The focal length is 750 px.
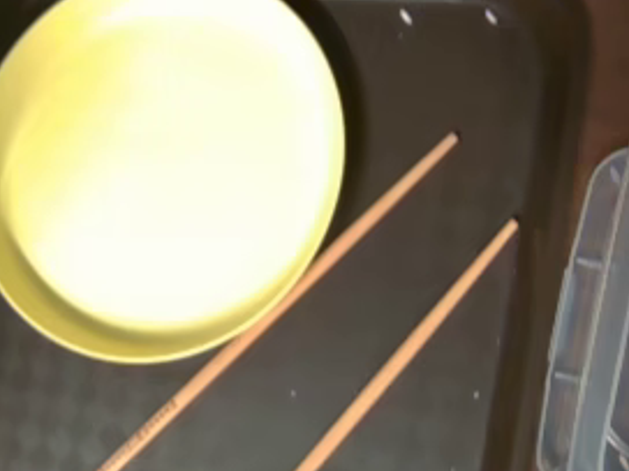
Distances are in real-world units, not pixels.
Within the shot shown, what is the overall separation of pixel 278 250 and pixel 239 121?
0.207 ft

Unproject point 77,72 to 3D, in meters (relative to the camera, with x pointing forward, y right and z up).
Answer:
(0.365, -0.118, 0.081)

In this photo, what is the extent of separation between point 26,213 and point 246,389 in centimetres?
14.1

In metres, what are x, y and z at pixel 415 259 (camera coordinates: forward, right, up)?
(0.326, 0.041, -0.011)

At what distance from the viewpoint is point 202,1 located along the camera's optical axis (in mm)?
350

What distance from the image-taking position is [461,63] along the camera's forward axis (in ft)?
1.106

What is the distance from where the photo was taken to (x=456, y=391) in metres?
0.315

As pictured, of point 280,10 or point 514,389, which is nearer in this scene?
point 514,389

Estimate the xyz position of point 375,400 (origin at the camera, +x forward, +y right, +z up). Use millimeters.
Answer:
(319, 25, -70)

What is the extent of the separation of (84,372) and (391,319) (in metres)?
0.146

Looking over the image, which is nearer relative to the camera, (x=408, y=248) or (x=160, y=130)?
(x=408, y=248)

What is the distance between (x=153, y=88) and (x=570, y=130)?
18.4 cm

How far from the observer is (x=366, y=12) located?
1.142 ft

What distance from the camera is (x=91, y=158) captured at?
359mm

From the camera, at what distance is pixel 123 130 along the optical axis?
358 mm

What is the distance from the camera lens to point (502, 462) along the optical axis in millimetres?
308

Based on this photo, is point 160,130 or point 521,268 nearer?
point 521,268

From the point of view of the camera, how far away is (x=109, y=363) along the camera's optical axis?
1.128ft

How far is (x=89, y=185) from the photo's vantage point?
1.172 feet

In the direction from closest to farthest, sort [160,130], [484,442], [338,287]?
[484,442]
[338,287]
[160,130]

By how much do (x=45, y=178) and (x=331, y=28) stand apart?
0.155 m

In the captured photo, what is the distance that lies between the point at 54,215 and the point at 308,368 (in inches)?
5.72

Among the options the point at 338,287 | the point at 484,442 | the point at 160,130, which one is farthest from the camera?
the point at 160,130
